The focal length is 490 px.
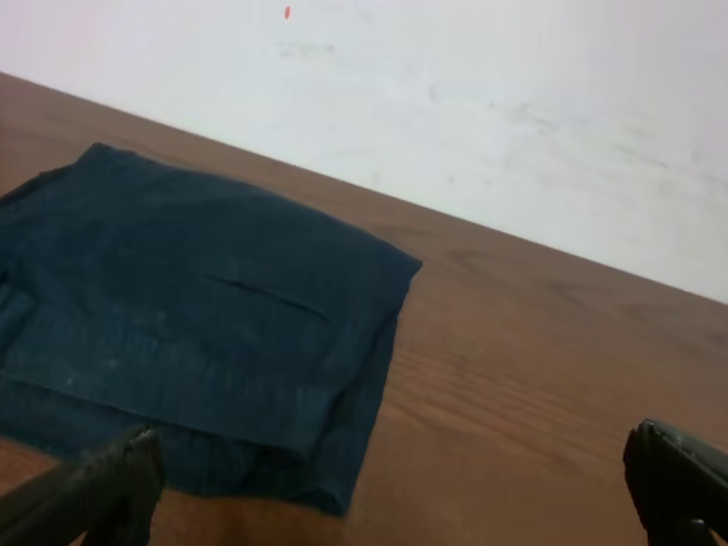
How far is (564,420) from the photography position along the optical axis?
34.9 centimetres

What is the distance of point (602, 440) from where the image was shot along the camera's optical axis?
1.117 ft

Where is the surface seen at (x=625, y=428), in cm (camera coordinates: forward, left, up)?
(35.7, -19.7, -11.7)

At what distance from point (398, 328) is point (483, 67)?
0.972ft

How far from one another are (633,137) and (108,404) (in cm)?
53.7

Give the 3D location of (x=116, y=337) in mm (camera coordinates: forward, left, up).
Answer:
(267, 130, -34)

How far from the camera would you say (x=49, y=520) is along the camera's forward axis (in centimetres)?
6.8

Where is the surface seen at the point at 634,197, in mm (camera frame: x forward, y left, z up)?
(545, -312, 86)

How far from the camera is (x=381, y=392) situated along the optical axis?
325mm

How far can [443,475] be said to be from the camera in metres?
0.287

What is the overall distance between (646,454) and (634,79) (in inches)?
20.26

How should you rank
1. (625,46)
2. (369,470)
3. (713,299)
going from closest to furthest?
(369,470) → (625,46) → (713,299)

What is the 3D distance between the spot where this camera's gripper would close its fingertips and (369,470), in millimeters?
198

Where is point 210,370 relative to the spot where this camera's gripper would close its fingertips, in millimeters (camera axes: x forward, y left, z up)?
(173, 87, -18)

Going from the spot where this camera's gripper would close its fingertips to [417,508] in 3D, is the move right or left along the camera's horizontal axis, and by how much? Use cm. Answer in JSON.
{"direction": "right", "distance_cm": 2.4}

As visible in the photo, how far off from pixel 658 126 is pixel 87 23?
2.047 feet

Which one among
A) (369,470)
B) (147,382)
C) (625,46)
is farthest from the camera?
(625,46)

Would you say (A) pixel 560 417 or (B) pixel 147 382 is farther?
(A) pixel 560 417

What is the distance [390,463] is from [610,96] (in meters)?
0.436

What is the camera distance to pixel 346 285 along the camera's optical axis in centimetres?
34.6

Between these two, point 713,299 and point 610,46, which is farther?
point 713,299

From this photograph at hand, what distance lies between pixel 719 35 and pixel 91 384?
595mm

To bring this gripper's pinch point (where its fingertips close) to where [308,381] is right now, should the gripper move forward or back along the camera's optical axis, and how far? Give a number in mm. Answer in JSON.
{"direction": "forward", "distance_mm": 189}

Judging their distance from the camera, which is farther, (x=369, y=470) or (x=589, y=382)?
(x=589, y=382)

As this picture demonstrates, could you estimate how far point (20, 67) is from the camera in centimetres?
59.3

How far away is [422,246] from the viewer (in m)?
0.509

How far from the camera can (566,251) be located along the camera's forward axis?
59.1 cm
